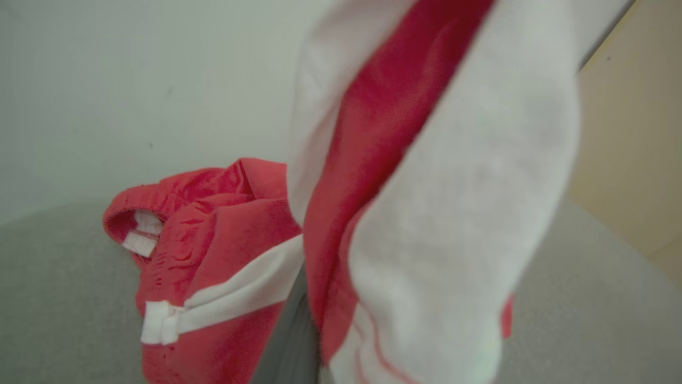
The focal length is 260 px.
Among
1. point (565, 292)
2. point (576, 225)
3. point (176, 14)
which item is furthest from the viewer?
point (576, 225)

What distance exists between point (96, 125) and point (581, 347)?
0.60 metres

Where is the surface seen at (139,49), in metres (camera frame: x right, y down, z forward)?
(-0.252, -0.207, 0.313)

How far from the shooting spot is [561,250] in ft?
0.97

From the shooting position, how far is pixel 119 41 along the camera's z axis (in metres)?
0.30

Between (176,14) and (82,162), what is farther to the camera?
(82,162)

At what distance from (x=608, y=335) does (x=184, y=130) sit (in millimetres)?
580

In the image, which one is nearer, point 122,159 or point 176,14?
point 176,14

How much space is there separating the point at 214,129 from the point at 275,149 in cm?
11.4

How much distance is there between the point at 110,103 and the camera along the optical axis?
13.33 inches

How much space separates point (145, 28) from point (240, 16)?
0.12 meters

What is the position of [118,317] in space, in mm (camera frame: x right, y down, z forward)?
(-122, 58, 138)

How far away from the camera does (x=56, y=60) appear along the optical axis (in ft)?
0.92

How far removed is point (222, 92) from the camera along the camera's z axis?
1.292 feet

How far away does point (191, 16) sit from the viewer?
31.3 cm

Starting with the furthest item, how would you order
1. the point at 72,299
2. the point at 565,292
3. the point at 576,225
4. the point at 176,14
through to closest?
the point at 576,225, the point at 176,14, the point at 565,292, the point at 72,299

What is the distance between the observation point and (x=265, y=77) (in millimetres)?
405

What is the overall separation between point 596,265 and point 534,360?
0.668 ft

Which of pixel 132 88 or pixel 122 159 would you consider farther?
pixel 122 159

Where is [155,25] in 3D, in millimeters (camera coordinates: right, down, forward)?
(-226, -230, 304)

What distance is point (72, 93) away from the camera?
0.31 metres

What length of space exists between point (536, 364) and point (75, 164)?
59.6 centimetres

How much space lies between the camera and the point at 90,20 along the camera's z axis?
0.27 meters
